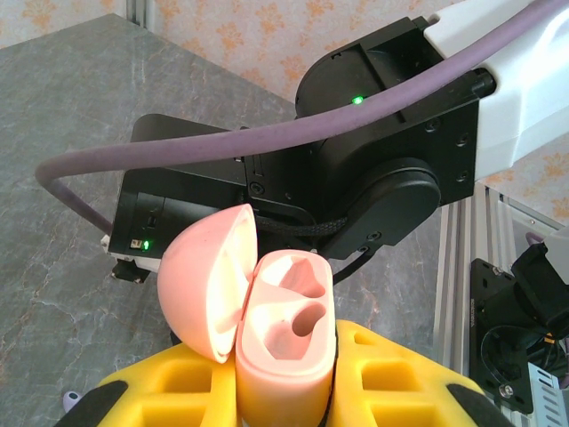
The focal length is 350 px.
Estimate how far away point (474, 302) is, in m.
0.46
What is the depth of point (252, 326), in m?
0.07
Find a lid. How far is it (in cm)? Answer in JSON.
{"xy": [208, 262], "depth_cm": 6.7}
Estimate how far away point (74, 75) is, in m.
0.52
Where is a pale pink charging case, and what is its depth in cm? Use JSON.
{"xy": [276, 304], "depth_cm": 7.9}
